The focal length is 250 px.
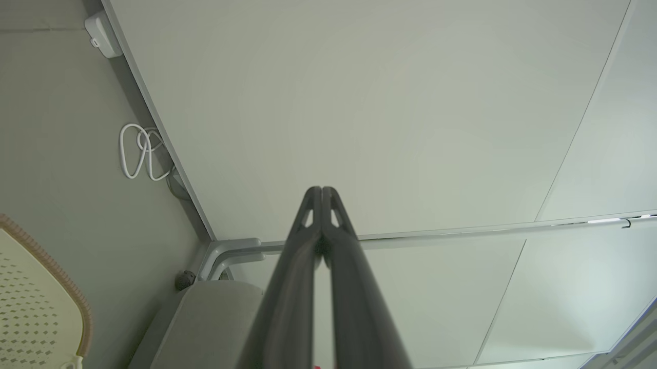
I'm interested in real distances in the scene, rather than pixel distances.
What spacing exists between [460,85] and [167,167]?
0.902 m

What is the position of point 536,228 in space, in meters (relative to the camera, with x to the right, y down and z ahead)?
(0.734, 0.181, 0.862)

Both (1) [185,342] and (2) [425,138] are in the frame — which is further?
(2) [425,138]

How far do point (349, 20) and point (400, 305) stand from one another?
3.663 feet

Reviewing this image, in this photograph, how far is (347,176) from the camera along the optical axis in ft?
2.551

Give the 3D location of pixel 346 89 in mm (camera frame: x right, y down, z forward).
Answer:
(46, -226, 643)

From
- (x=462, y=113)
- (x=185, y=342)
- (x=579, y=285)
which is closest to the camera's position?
(x=185, y=342)

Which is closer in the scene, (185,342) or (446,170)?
(185,342)

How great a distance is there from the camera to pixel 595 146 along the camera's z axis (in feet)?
2.364

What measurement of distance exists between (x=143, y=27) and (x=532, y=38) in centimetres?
92.0

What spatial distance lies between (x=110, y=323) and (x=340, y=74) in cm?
80.3

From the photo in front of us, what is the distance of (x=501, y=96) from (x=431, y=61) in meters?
0.218

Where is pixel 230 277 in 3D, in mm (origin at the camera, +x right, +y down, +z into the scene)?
(-402, 412, 1018)

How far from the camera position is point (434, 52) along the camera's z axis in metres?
0.598

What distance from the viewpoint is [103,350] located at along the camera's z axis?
52.3 centimetres

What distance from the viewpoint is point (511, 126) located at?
0.691m

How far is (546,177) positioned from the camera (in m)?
0.775

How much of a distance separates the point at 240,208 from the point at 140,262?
0.308 metres

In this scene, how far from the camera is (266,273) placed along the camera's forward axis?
1.007 meters

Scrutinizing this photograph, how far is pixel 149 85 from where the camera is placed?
63.3 centimetres

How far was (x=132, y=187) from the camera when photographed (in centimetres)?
66.1

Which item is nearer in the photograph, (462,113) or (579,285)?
(462,113)

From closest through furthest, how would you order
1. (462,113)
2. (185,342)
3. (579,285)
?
(185,342) → (462,113) → (579,285)
